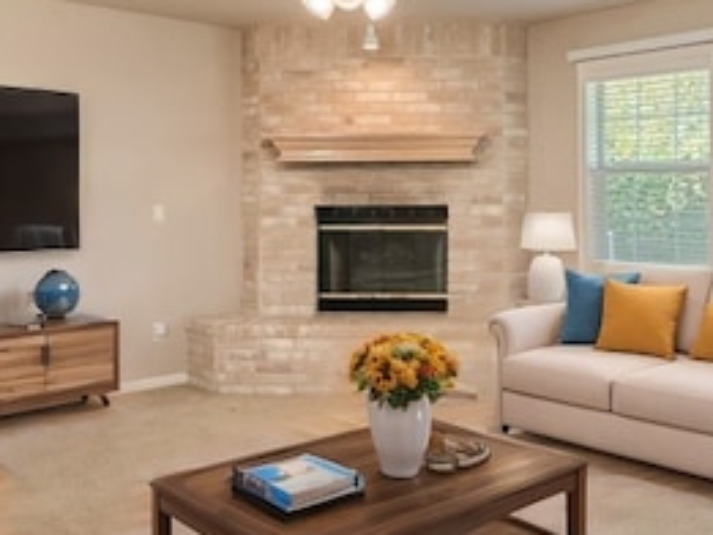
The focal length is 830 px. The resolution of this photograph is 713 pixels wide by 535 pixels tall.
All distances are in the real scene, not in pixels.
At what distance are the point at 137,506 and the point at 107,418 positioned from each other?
1.59 metres

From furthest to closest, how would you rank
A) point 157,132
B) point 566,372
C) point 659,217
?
point 157,132
point 659,217
point 566,372

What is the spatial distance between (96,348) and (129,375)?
0.65m

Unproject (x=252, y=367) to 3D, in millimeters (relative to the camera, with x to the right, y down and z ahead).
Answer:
(-657, 650, 5863)

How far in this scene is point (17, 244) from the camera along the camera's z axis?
5548mm

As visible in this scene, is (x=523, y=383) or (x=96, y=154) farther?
(x=96, y=154)

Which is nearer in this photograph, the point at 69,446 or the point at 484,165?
the point at 69,446

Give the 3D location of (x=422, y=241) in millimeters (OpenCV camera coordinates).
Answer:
(512, -206, 6122)

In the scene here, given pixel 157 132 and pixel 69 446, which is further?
pixel 157 132

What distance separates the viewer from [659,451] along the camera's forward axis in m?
3.75

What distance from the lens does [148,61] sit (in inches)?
235

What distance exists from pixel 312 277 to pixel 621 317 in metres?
2.64

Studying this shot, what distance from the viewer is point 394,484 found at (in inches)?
106

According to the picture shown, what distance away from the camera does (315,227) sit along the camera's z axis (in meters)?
6.28

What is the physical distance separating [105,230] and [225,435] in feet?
6.08

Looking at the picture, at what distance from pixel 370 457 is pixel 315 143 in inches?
137

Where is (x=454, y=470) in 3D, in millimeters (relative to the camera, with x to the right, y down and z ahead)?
(339, 658, 2769)

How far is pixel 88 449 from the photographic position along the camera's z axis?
15.5 feet

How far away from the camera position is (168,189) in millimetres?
6175

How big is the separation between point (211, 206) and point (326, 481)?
408 cm

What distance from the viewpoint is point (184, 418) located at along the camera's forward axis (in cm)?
526

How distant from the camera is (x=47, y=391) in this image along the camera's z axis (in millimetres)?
5327

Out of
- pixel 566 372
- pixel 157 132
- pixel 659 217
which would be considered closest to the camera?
pixel 566 372
